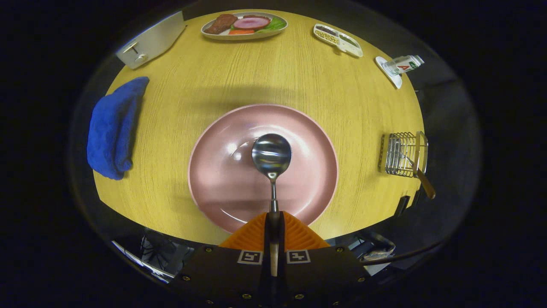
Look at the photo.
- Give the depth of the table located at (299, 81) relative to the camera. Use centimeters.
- It's 20.1 cm away.
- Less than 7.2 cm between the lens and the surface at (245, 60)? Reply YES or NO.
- NO.
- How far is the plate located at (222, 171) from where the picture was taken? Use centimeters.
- The camera is 16.8 cm from the plate located at (222, 171).
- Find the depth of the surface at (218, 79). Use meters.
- Estimated at 0.166 m.
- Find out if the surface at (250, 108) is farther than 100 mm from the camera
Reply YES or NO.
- YES.
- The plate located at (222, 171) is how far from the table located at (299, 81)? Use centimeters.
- The distance is about 20.3 cm.
